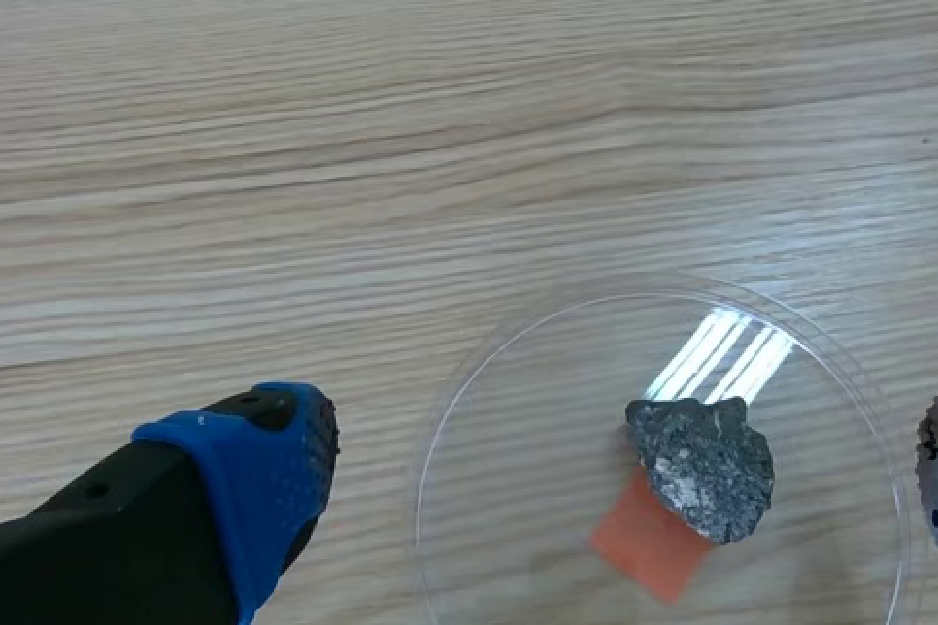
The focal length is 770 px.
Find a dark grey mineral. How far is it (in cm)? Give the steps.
Pixel: (705, 460)
Opposite edges: (684, 401), (737, 541)
Size in pixels = sqrt((737 - 684)^2 + (541 - 401)^2) = 150 px
Real size ≈ 2.8 cm
Distance from the camera = focal length * real size / size in pixels = 770 * 2.8 / 150 = 14.4 cm
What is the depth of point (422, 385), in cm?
15.1
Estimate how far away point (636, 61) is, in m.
0.170
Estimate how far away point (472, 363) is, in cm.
15.2
